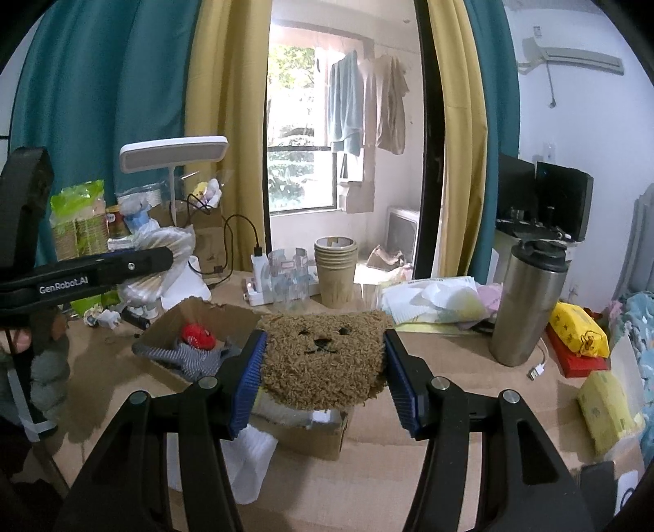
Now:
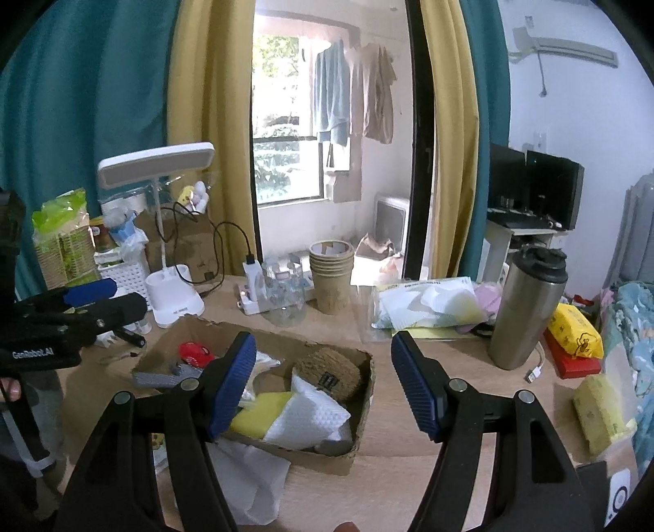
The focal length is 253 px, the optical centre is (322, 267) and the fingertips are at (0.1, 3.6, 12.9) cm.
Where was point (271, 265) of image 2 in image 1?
[277, 255]
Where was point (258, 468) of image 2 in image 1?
[246, 445]
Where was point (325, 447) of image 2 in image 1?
[314, 428]
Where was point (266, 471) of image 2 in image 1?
[253, 448]
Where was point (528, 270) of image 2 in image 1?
[526, 259]
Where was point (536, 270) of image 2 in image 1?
[534, 259]
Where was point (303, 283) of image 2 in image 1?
[308, 277]
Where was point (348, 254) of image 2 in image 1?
[352, 247]
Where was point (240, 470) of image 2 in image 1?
[231, 449]
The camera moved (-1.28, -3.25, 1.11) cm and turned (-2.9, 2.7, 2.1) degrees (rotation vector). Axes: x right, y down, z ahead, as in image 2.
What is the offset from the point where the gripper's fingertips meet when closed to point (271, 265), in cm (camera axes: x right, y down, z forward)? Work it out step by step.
In image 1: (277, 255)
Lens distortion: small
Without the rotation = (277, 255) rotated by (2.9, -2.7, -2.1) degrees = (264, 244)
Shift in y = 244 − 265 = -21 px
Pixels from centre = 244 − 267 = -23 px
Depth = (focal length × move down − pixels from centre × move ahead) ÷ shift = (253 × (-3.25) − (-23) × 1.11) ÷ (-21) = (-822.25 − (-25.53)) ÷ (-21) = -796.72 ÷ (-21) = 37.9 cm
Right of the camera ≈ -7.8 cm
Down from the camera ≈ -0.3 cm
From the fingertips = (right, down, depth) − fingertips = (-7.8, -0.3, 37.9) − (0.1, 3.6, 12.9) = (-7.9, -3.9, 25.0) cm
Between the fingers? no
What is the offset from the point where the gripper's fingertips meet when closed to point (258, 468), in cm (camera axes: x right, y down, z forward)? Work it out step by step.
In image 1: (246, 445)
Lens distortion: too large to triangulate
Depth ≈ 16.6 cm
Right of the camera ≈ -5.7 cm
Down from the camera ≈ 17.8 cm
From the fingertips = (right, down, depth) − fingertips = (-5.7, 17.8, 16.6) − (0.1, 3.6, 12.9) = (-5.8, 14.2, 3.7) cm
Between the fingers? no
